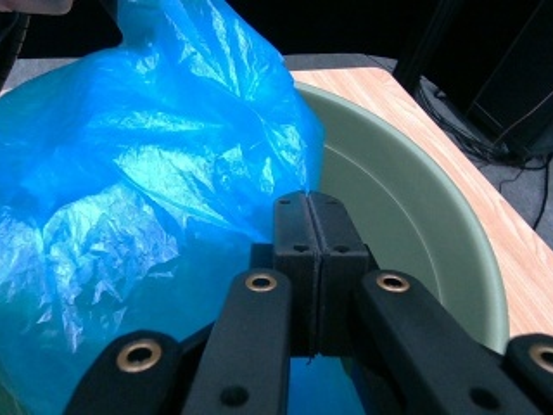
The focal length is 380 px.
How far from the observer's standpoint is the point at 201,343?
0.066m

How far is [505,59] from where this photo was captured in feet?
4.447

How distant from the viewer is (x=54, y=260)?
9.2 cm

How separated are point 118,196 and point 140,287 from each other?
0.026m

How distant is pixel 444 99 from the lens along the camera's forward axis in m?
1.693

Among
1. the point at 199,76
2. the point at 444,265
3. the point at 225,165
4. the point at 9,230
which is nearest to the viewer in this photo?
the point at 9,230

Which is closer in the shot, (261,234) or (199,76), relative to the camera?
(261,234)

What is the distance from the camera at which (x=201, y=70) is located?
151 millimetres

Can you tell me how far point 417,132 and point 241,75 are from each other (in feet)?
1.539

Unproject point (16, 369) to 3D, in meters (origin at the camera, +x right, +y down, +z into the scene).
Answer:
(-0.064, 0.039, 0.089)

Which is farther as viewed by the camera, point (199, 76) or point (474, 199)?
point (474, 199)

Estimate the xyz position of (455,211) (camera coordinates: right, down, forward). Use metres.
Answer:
(0.085, 0.002, 0.181)

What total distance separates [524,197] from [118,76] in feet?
5.514

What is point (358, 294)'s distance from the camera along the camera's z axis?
2.85 inches

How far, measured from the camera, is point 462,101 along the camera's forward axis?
1538 millimetres

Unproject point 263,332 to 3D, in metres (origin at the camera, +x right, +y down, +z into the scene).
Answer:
(-0.002, 0.019, 0.058)

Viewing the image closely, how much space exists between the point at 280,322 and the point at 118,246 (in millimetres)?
56

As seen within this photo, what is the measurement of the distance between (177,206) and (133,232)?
0.014m

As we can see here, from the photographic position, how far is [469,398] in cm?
4.6

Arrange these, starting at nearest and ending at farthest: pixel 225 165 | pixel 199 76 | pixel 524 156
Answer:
pixel 225 165 < pixel 199 76 < pixel 524 156

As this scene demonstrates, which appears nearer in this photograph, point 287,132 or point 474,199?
point 287,132

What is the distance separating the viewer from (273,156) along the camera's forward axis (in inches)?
5.24
